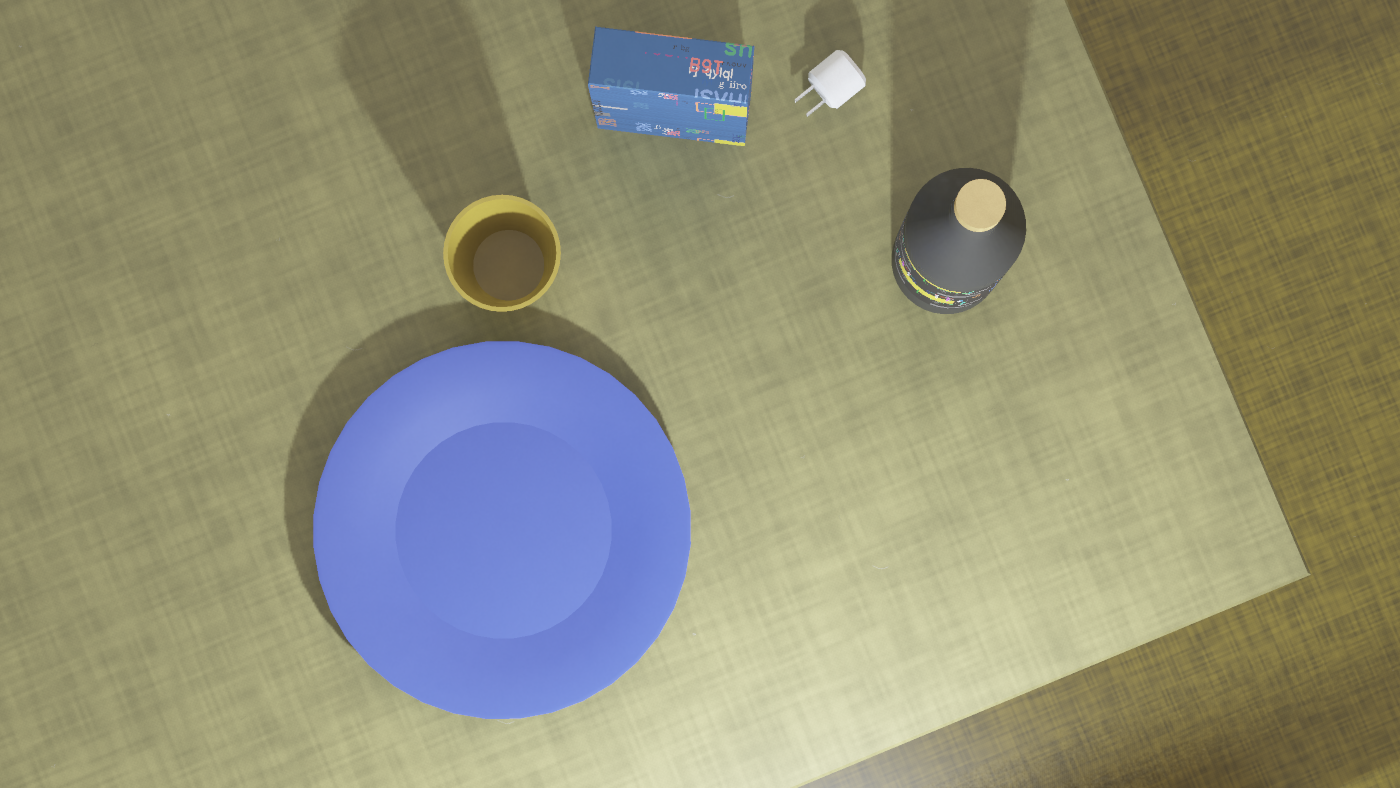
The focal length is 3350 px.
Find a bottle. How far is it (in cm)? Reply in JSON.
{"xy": [958, 240], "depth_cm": 208.1}
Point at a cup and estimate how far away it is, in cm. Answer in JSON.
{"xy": [502, 253], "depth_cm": 231.4}
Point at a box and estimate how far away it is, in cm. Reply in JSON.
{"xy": [671, 85], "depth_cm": 213.6}
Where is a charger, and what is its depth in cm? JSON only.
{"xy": [835, 80], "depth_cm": 229.8}
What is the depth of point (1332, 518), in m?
2.99
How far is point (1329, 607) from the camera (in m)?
2.98
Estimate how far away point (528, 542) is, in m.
2.30
